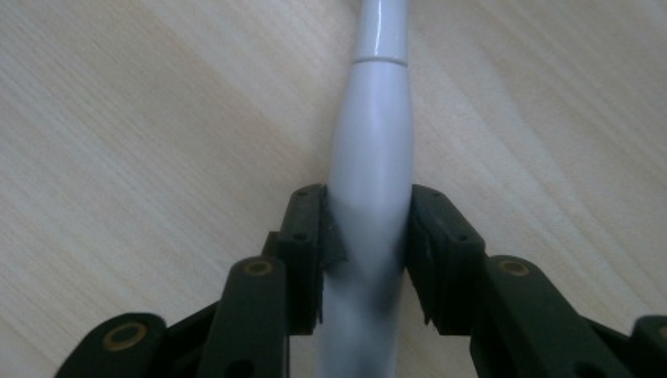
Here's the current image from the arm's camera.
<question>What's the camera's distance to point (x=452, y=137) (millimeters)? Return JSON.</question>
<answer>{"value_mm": 117}</answer>
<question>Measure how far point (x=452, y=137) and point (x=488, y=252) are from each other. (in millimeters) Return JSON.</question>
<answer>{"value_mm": 43}</answer>
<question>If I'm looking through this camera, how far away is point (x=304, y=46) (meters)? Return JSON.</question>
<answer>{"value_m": 0.114}</answer>
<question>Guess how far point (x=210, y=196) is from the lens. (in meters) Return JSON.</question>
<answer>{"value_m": 0.121}</answer>
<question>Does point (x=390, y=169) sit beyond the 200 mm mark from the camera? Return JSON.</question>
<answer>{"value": false}</answer>
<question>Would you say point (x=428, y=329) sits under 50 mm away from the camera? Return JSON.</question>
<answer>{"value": false}</answer>
